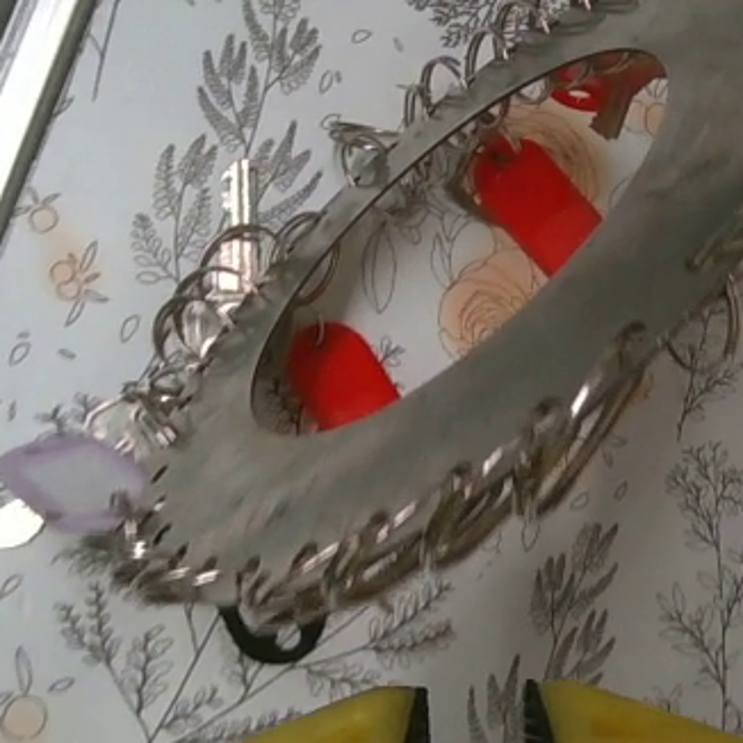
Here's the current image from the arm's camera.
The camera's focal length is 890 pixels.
Moving the purple-tagged key near (x=67, y=477) the least distance sideways to touch a side border, which border, right or left, would it touch? -> left
If the image gets a direction arrow showing which way the gripper must move to reach the purple-tagged key near (x=67, y=477), does it point right or left? -> left
A person stands across from the camera looking straight at it. To that person, is the red key tag near (x=529, y=194) on the right or left side of the red-headed key near (x=340, y=381)? -> left
If a waterline drawn on the image rose steadily from its bottom edge, which of the red key tag near (x=529, y=194) or the red-headed key near (x=340, y=381) would it reach first? -> the red-headed key
